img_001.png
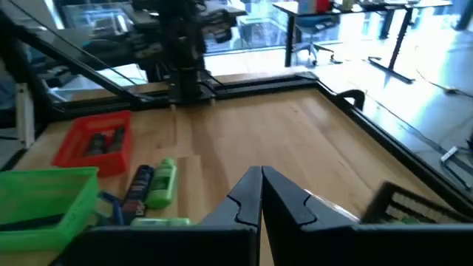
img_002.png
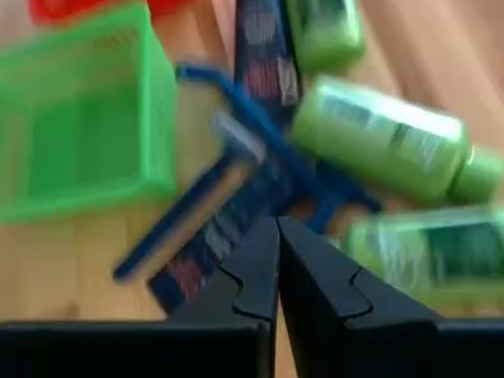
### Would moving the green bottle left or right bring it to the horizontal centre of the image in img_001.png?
Right

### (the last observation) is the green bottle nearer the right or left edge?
Right

